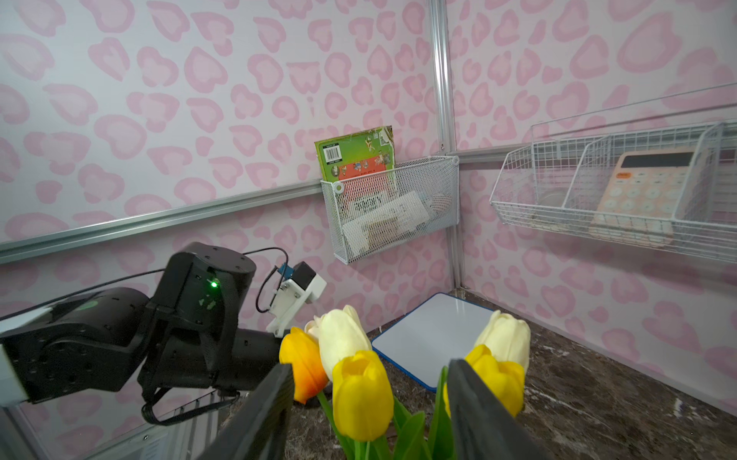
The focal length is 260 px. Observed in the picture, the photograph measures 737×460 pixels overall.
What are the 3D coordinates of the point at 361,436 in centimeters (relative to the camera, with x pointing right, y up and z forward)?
(-0.2, -10.0, 13.5)

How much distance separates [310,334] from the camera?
19.6 cm

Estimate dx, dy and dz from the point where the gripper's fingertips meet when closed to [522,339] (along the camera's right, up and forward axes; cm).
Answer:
(10.4, -1.6, 7.6)

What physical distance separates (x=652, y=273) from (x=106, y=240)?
38.75 inches

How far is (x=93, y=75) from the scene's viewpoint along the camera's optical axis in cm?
44.1

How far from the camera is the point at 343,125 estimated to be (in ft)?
2.104

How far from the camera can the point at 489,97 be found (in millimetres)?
633

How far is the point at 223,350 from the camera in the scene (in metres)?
0.239

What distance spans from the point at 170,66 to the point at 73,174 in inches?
9.62

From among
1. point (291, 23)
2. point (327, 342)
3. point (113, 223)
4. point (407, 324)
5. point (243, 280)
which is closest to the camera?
point (327, 342)

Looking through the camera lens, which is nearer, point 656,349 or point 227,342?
point 227,342

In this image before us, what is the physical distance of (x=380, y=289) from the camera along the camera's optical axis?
76.4 centimetres

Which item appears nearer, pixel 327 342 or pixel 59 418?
pixel 327 342

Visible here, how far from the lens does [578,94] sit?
1.584ft

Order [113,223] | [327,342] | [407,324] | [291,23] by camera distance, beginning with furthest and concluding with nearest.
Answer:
[407,324], [291,23], [113,223], [327,342]

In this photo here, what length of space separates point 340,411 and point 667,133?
54.1cm

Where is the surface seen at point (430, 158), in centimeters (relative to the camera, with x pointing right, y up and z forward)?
(17.8, 18.5, 71.1)

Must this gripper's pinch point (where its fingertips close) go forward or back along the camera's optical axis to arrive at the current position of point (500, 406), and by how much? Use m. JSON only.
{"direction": "back", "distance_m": 0.026}

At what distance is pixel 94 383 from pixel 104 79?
0.497 metres

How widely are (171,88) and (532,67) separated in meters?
0.721

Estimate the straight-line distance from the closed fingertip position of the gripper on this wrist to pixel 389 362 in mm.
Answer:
539

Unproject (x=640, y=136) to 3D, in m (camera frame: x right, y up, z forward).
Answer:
(0.414, 0.132, 0.387)

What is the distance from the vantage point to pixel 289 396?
92mm

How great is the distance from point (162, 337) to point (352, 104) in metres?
0.583

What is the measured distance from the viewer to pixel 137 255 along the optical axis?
1.648 ft

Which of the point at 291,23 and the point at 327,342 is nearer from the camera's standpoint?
the point at 327,342

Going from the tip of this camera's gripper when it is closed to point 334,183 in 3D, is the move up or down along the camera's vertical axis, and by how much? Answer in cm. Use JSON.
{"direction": "up", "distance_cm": 13.8}
